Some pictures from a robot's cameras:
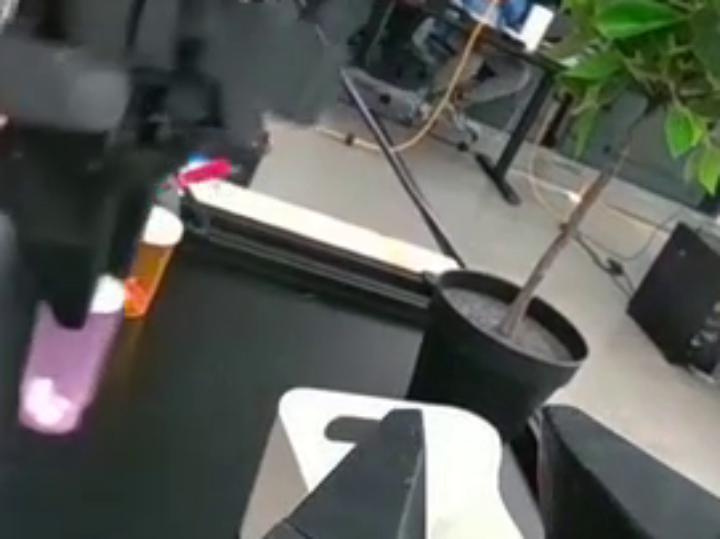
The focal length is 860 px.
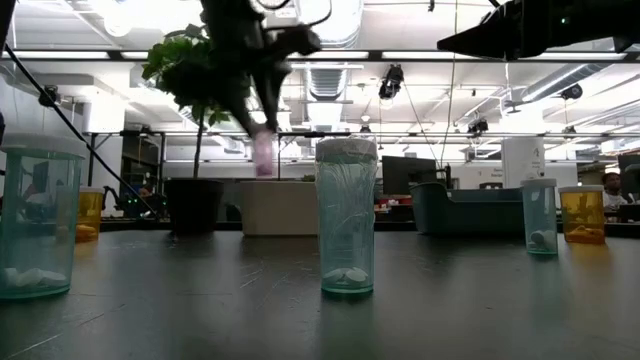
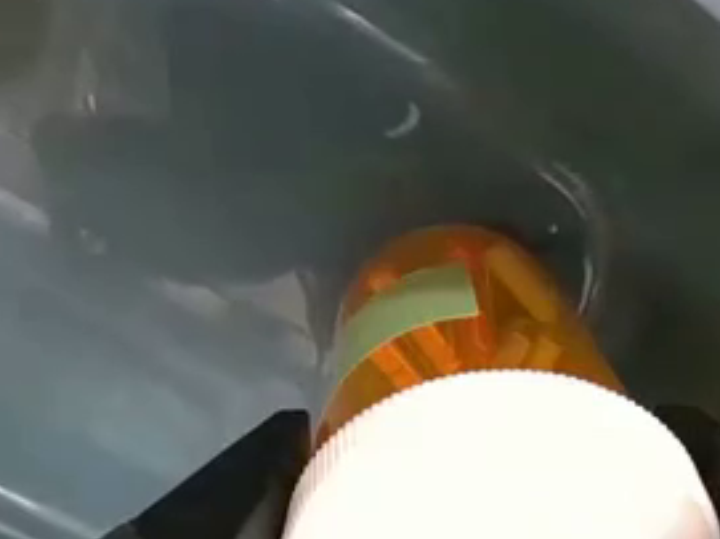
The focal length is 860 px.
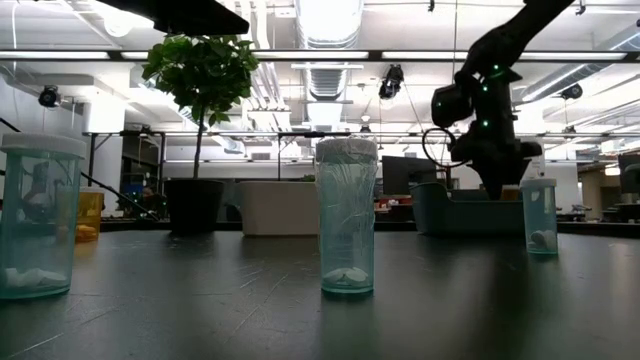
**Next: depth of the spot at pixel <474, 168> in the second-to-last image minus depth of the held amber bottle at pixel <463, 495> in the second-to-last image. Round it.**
3 inches farther.

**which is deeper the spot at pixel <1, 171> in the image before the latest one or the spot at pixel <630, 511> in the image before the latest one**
The spot at pixel <1, 171> in the image before the latest one is further.

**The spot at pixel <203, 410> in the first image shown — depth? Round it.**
About 21 inches.

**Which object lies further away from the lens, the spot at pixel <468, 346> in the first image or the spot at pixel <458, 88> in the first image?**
The spot at pixel <458, 88> in the first image is the more distant one.

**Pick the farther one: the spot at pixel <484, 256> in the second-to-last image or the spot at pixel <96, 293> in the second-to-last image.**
The spot at pixel <96, 293> in the second-to-last image is further away.

